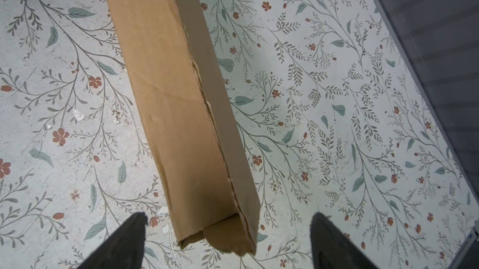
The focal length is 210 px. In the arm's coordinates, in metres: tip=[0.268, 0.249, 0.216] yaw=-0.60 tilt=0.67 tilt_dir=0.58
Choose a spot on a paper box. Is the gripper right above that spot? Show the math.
Paper box: at (168, 87)
Where the gripper would land: (213, 206)
Error right in the picture ≈ -0.026 m
Error up in the picture ≈ 0.063 m
Picture right, in the arm's axes = (cos(yaw), sin(yaw)) = (cos(-0.60), sin(-0.60)) = (0.825, -0.565)
Picture up, in the arm's axes = (-sin(yaw), cos(yaw)) = (0.565, 0.825)
Move = error right × picture right + error up × picture up = -0.026 × (0.825, -0.565) + 0.063 × (0.565, 0.825) = (0.014, 0.067) m
Goal = tip + move = (0.268, 0.249) + (0.014, 0.067) = (0.282, 0.316) m
Length of the move = √(0.014² + 0.067²) = 0.068 m
Lined up (within 0.02 m)? 0.068 ≥ 0.02, so no
